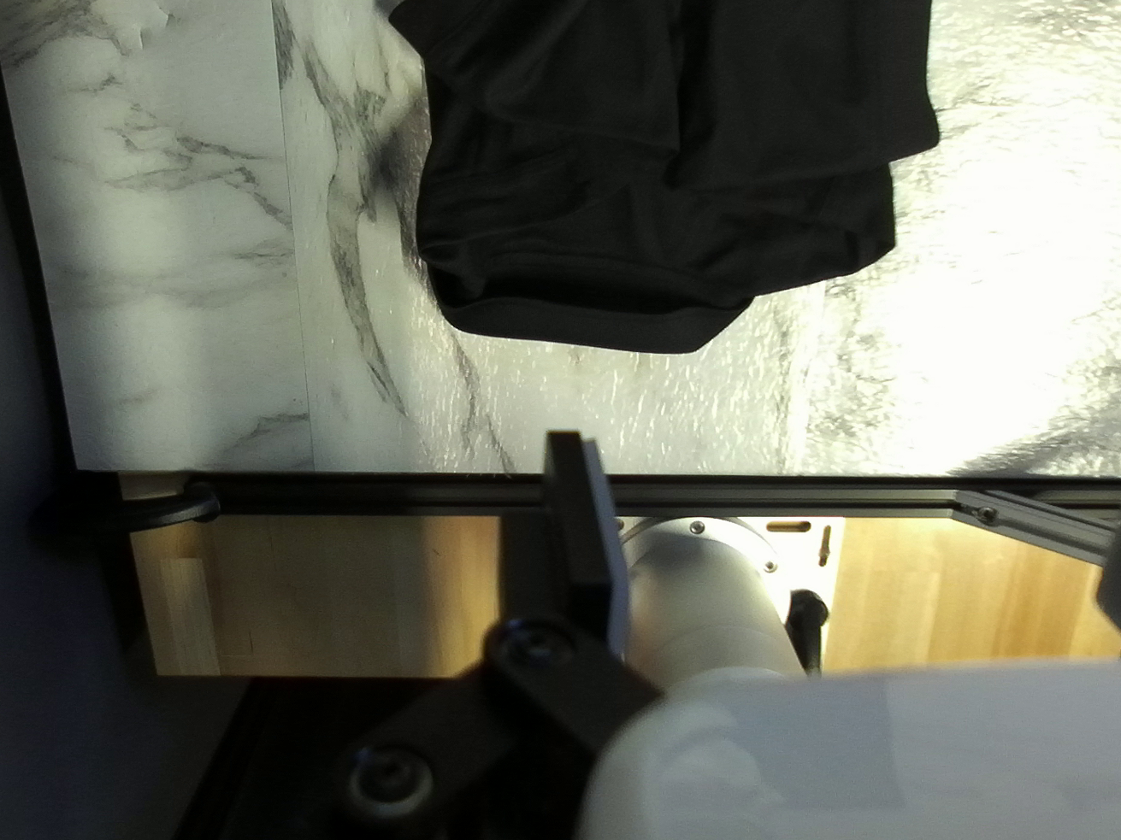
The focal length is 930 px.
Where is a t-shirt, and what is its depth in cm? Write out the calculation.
Position in the image: (676, 126)
Endpoints: (423, 171), (888, 171)
Apparent size = 888 - 423 = 465 px
Actual size ≈ 24.8 cm
Distance = focal length * actual size / apparent size = 930 * 24.8 / 465 = 49.6 cm
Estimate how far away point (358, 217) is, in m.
0.535
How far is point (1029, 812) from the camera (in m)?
0.065
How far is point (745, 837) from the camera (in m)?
0.065
